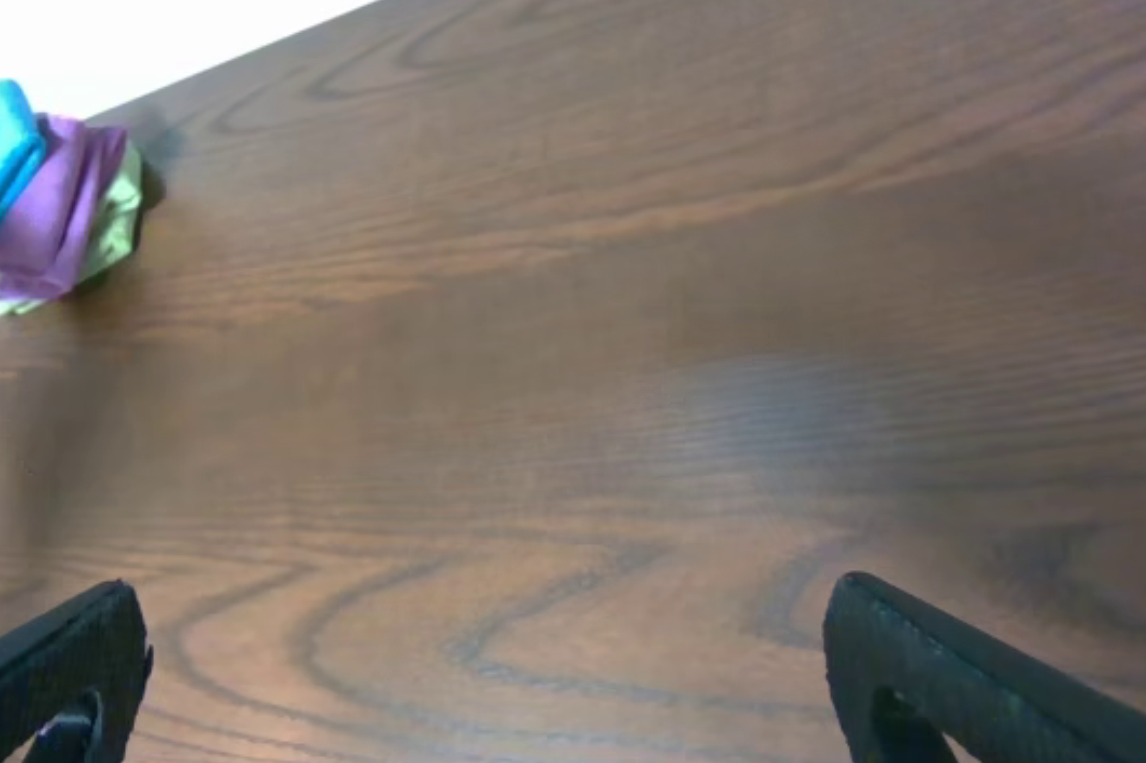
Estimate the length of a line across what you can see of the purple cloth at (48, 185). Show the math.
Actual size: about 16.4 cm
Opposite edges: (9, 296), (73, 119)
Apparent size = sqrt((73 - 9)^2 + (296 - 119)^2) = 188 px
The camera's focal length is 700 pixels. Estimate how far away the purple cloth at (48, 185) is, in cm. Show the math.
Distance from the camera = focal length * actual size / apparent size = 700 * 16.4 / 188 = 61.1 cm
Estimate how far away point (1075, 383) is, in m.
0.282
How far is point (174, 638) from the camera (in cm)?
41.0
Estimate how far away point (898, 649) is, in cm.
7.9
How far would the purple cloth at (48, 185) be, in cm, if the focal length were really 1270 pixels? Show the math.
Distance from the camera = focal length * actual size / apparent size = 1270 * 16.4 / 188 = 110.8 cm
